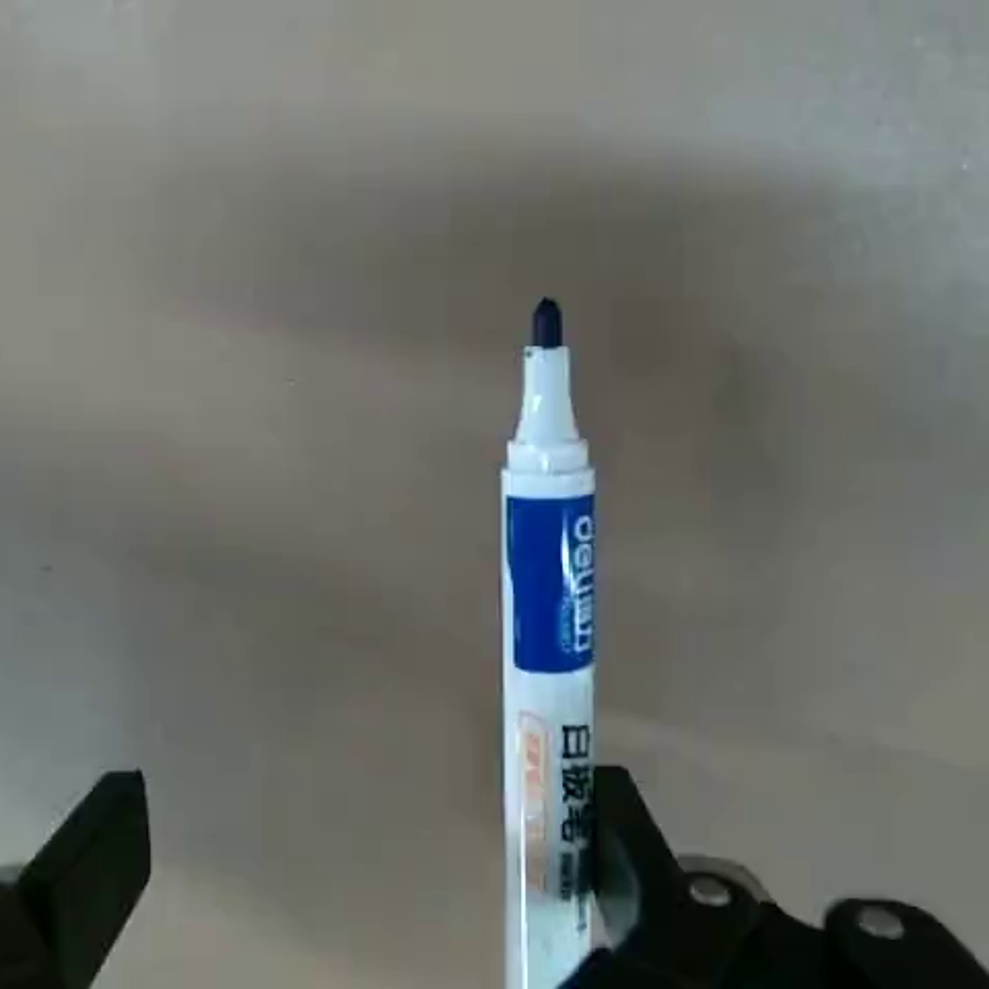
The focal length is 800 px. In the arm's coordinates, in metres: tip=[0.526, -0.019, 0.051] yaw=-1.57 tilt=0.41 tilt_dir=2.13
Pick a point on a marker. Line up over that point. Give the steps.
Marker: pixel (549, 524)
Where the gripper would land: (448, 660)
Error right in the picture ≈ 0.034 m
Error up in the picture ≈ 0.061 m
Picture right, in the arm's axes = (cos(yaw), sin(yaw)) = (cos(-1.57), sin(-1.57)) = (0.001, -1.000)
Picture up, in the arm's axes = (-sin(yaw), cos(yaw)) = (1.000, 0.001)
Move = error right × picture right + error up × picture up = 0.034 × (0.001, -1.000) + 0.061 × (1.000, 0.001) = (0.061, -0.034) m
Target = tip + move = (0.526, -0.019) + (0.061, -0.034) = (0.587, -0.053) m
Distance to move = √(0.061² + (-0.034)²) = 0.070 m
Lined up to begin with (within 0.02 m)? 0.070 ≥ 0.02, so no
